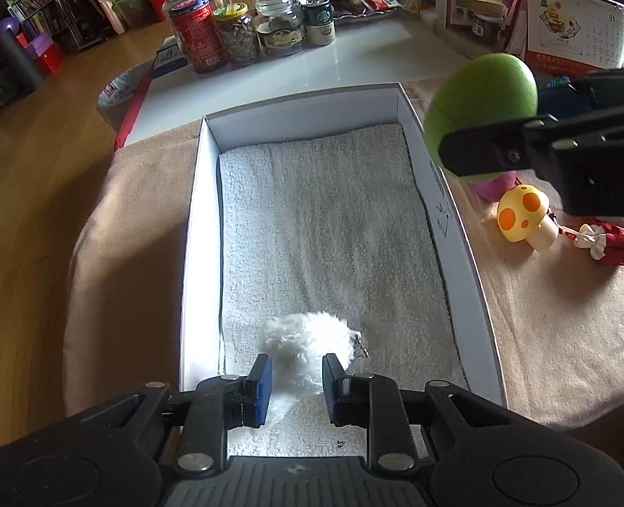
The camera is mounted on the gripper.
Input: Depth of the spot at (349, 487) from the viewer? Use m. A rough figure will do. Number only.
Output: 0.05
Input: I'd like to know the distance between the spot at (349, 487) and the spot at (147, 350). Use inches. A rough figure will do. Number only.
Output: 14
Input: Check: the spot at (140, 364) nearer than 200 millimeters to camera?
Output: No.
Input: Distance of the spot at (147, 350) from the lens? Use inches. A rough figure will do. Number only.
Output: 13
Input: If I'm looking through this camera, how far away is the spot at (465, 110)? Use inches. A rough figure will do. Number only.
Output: 5
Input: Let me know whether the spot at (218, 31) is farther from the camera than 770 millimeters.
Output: No.
